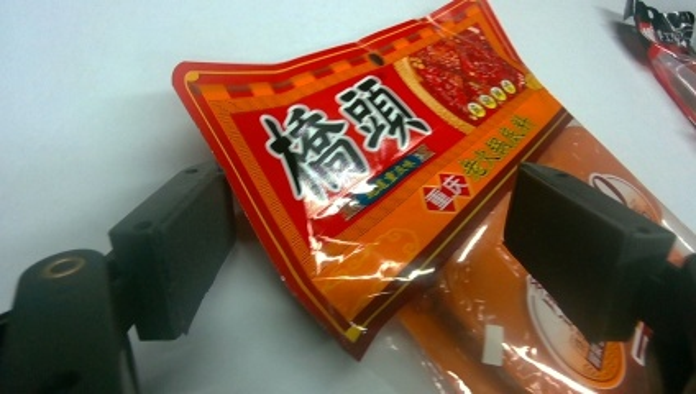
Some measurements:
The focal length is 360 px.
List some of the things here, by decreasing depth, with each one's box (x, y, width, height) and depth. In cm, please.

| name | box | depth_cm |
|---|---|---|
| red orange seasoning packet | [174, 0, 520, 392] | 11.9 |
| clear plastic orange packet | [399, 126, 297, 266] | 10.1 |

